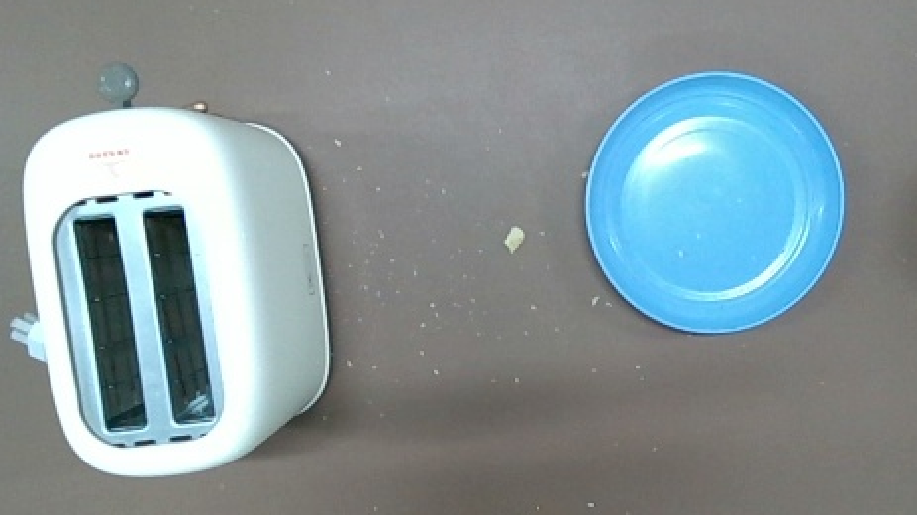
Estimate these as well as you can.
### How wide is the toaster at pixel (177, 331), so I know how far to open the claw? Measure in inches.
About 7 in

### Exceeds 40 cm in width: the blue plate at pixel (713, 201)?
No

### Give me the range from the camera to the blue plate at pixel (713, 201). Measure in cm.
About 60 cm

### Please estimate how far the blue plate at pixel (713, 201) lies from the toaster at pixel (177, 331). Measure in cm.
About 40 cm

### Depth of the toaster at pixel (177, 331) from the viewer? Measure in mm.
About 463 mm

